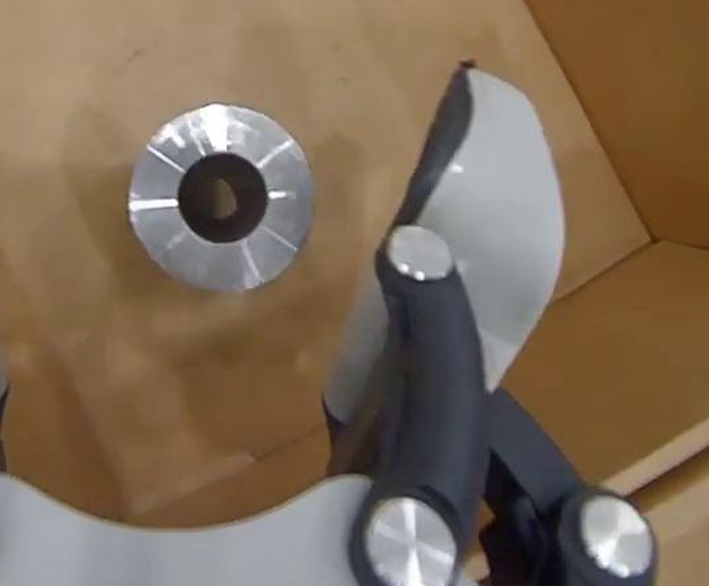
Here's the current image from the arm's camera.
How far is the surface at (698, 12) beyond the surface at (81, 574) as seen from the camera? Roughly is fine. Say it as you would aloud.
Answer: Eighty-one millimetres.
How far is the surface at (643, 357) beyond the surface at (597, 467) as seen from the camera? Roughly is fine. Say it as you would aloud.
Answer: Twenty-three millimetres.
Q: distance between the surface at (81, 574) and the surface at (643, 357)? Roughly is fine. Say it as you would aloud.
Answer: One hundred thirty-five millimetres.
The surface at (665, 301) — depth? Roughly is fine. Say it as you would aloud.
Answer: One hundred seventy-nine millimetres.
Guess how far the surface at (186, 31) is from the lens. Roughly is fine. Say it as you would aloud.
Answer: One hundred sixty-two millimetres.
Find the distance between the surface at (654, 117) and the camera. Roughly is fine. Say it as you would aloud.
Answer: One hundred seventy-two millimetres.
Find the distance between the surface at (186, 31) and the surface at (597, 467). Roughly is fine. Say it as you would aloud.
Answer: One hundred thirty-five millimetres.
